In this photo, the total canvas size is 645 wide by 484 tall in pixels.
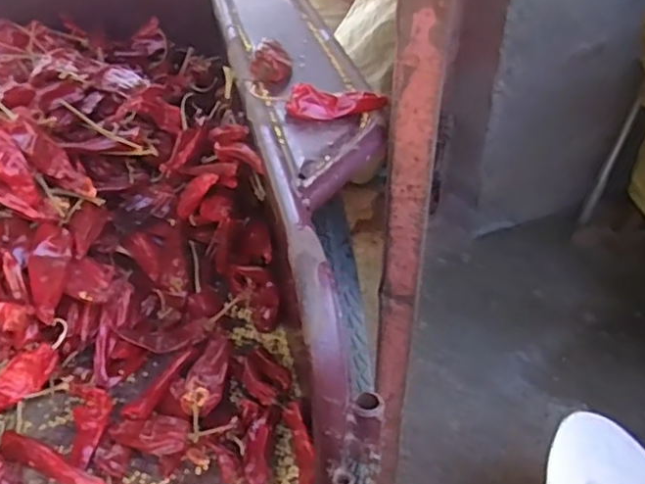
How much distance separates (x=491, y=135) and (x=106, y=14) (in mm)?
697

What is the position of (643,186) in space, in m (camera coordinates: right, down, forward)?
(0.536, -0.091, 1.181)

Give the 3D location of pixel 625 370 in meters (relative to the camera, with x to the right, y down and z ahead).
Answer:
(0.480, 0.209, 1.098)

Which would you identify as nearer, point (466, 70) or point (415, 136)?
point (415, 136)

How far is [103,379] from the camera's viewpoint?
1.754 feet

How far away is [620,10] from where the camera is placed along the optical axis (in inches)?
46.61

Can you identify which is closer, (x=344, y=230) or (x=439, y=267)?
(x=344, y=230)

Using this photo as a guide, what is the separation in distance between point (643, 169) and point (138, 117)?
35.43 inches

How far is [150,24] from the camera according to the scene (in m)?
0.900

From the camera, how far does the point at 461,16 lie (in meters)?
1.200

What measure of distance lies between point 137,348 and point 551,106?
0.958m

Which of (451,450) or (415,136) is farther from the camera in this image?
(451,450)

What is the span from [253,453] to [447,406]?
61.3cm

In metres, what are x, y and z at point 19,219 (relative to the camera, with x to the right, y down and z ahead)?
(-0.279, -0.021, 0.556)

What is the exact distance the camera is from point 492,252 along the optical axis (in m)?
1.348

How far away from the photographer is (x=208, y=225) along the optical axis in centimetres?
64.6

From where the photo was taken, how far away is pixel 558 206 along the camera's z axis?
1.345m

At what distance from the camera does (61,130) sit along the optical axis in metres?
0.614

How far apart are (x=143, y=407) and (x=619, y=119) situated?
1086 millimetres

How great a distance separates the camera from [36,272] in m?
0.522

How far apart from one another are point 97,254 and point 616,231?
3.409 ft

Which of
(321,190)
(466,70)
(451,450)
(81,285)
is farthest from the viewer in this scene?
(466,70)

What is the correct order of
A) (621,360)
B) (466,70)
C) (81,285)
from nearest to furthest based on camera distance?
(81,285) < (621,360) < (466,70)
